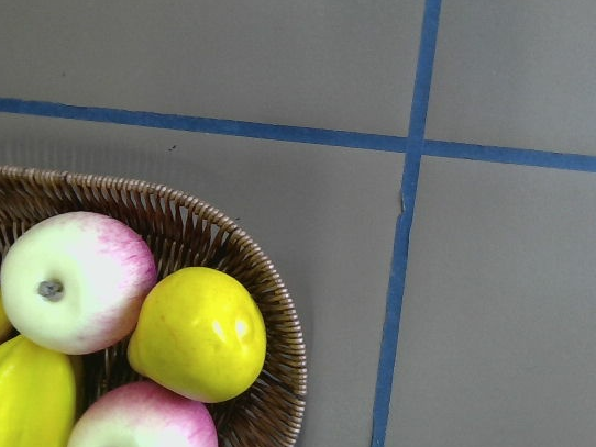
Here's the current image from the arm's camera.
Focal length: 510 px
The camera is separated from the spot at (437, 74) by 32.0 cm.
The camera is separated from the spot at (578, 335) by 31.7 cm.
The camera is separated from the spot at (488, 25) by 31.5 cm.
